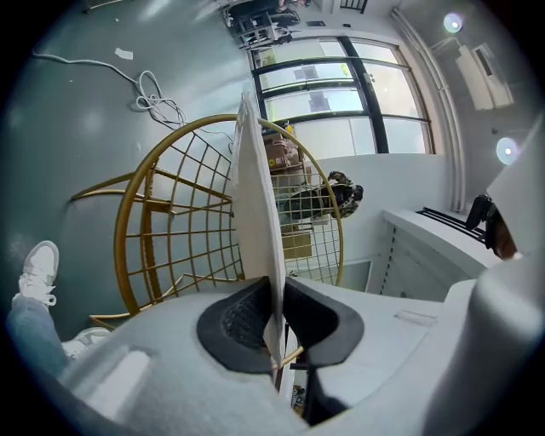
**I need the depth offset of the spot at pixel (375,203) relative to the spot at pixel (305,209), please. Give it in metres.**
The spot at pixel (375,203) is 0.72 meters farther back.

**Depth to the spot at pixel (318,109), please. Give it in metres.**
It's roughly 2.19 meters from the lens.

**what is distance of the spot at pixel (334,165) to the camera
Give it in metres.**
Roughly 2.20 meters.

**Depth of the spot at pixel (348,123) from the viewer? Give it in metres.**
It's roughly 2.14 meters from the lens.

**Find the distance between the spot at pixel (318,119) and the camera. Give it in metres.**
Somewhere near 2.26 meters.

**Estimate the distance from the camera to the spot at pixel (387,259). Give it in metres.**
It's about 2.33 meters away.

